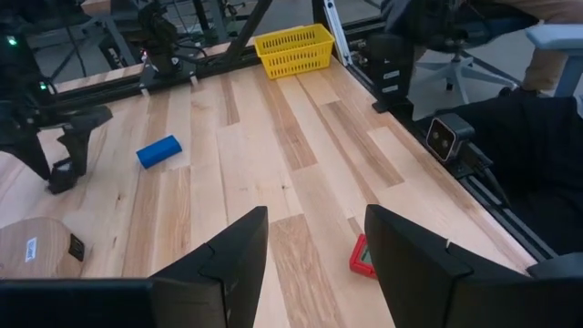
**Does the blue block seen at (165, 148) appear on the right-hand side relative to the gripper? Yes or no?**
No.

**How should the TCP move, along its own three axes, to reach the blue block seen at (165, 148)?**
Left by 21.0 centimeters, down by 7.4 centimeters and forward by 34.2 centimeters.

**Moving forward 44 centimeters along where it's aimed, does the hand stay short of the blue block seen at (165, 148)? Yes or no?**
No.

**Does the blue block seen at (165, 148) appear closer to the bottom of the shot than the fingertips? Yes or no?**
No.

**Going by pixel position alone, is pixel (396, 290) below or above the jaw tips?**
Below.

